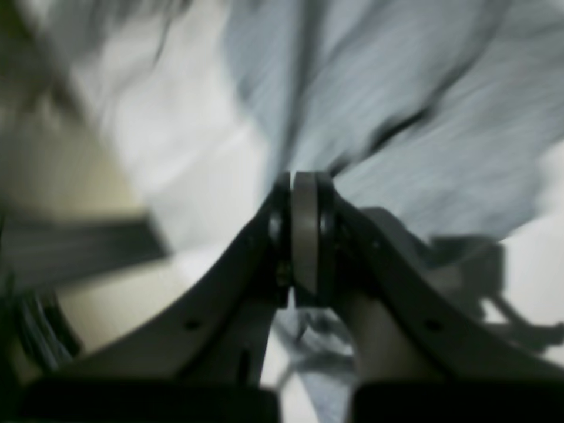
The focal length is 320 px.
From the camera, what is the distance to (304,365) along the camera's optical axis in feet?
0.92

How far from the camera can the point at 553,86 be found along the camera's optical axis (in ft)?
0.64

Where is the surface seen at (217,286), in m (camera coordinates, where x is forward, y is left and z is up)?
(0.071, 0.014, -0.016)

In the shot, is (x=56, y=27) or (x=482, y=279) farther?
(x=56, y=27)

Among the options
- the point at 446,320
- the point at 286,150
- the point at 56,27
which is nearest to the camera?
the point at 446,320

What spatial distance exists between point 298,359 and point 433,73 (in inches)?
10.11

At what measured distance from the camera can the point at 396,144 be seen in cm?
24.0

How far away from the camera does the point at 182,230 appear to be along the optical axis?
0.33m

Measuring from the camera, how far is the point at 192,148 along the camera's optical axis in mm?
318

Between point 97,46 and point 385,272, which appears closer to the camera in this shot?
point 385,272

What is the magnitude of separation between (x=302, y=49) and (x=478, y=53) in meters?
0.13

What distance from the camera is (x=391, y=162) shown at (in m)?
0.24

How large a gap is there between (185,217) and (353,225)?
26.4cm

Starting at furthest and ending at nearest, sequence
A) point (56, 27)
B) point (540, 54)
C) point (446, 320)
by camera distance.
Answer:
point (56, 27), point (540, 54), point (446, 320)

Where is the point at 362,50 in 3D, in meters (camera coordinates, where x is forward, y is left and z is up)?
(0.248, -0.064, 0.126)

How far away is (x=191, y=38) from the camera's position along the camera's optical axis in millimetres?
314

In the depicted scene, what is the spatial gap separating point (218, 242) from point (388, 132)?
0.18m

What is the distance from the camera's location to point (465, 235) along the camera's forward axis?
0.22 m

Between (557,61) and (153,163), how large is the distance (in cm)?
34.3

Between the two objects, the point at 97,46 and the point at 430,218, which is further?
the point at 97,46

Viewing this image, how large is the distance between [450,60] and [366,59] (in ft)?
0.20

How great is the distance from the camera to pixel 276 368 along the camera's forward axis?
292 millimetres

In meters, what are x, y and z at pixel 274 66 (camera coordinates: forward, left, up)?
(0.279, 0.006, 0.125)
